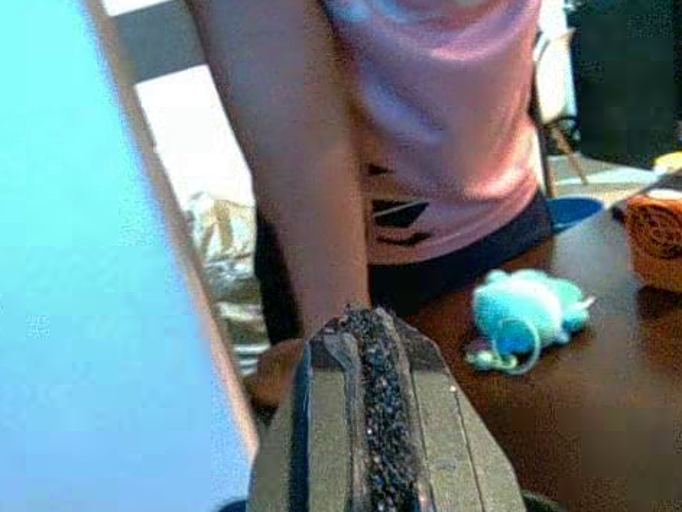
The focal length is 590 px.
Operator: Checking: how far is pixel (463, 203) from my camera right now? I need it in cm. Leave out the unit.
Robot: 61
Operator: Tell me the distance from the viewpoint to the pink shirt at (419, 67). I need it in cm. Leave out the unit.
Robot: 48
Operator: Distance, pixel (330, 388) to the pink shirt at (419, 67)? I need it in cm. Leave out the unit.
Robot: 43
Operator: In three-dimensional space, how far apart are pixel (678, 284) and pixel (260, 135)? I need it in cm. Leave out the unit.
Robot: 37
Operator: camera to pixel (370, 65) distance pls
I need it in cm. Leave out the unit.
Robot: 47
Operator: I'm trying to figure out how much farther back pixel (402, 142) is than pixel (260, 135). Any idea? I need it in cm. Leave out the unit.
Robot: 9
Operator: What depth does the camera see pixel (330, 388) at? I need it in cm. Leave out the unit.
Robot: 8
